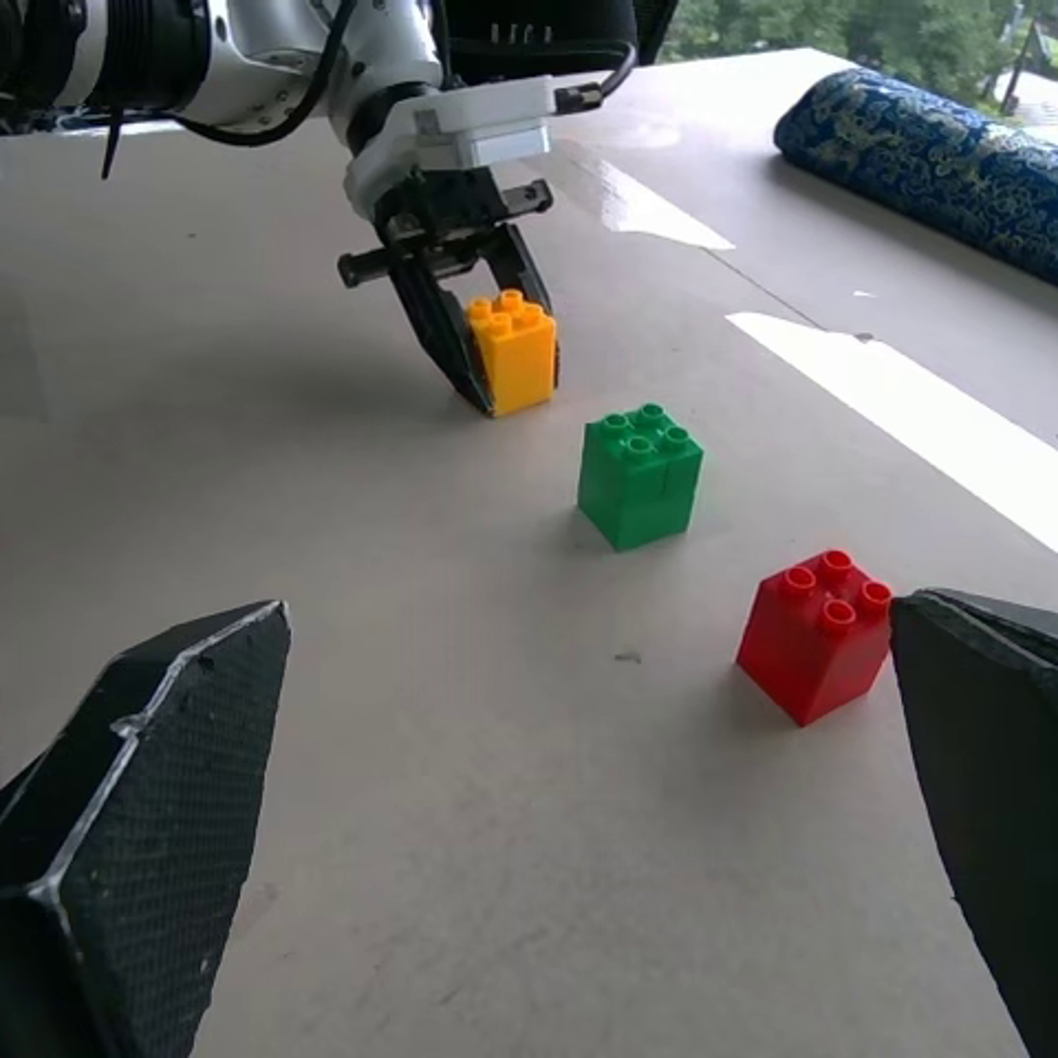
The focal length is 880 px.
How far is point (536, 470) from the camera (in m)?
0.346
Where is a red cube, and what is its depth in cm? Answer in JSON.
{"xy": [816, 631], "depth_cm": 24.5}
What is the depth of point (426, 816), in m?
0.232
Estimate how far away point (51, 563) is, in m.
0.297
